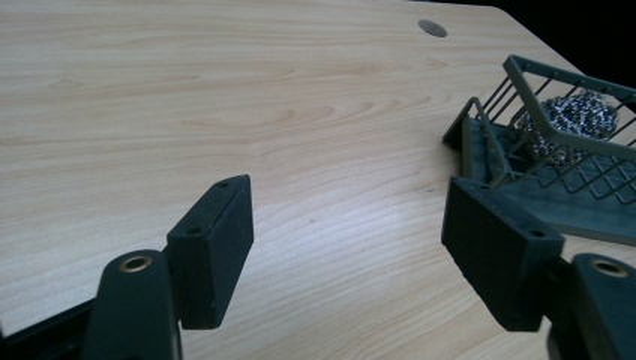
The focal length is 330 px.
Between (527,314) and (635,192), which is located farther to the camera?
(635,192)

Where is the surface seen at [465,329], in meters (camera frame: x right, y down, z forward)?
(0.102, 0.103, 0.224)

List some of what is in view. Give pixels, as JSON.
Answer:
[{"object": "basket", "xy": [525, 71]}]

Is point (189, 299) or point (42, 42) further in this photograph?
point (42, 42)

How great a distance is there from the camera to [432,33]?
0.496 metres

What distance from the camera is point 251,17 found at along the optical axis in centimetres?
39.4

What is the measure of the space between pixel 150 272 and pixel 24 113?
0.858ft

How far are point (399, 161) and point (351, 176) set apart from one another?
0.056 metres

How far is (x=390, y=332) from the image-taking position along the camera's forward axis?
21.0 cm

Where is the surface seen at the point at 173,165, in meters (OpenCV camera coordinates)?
(-0.108, -0.011, 0.242)

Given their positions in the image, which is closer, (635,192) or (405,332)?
(405,332)

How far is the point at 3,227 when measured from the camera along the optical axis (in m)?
0.188

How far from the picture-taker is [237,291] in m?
0.201

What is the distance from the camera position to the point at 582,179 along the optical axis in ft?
1.010

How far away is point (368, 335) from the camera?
8.07 inches

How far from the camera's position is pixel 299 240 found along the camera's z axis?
23.3 centimetres

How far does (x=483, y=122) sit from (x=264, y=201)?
20.1 cm

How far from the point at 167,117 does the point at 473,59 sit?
1.407ft
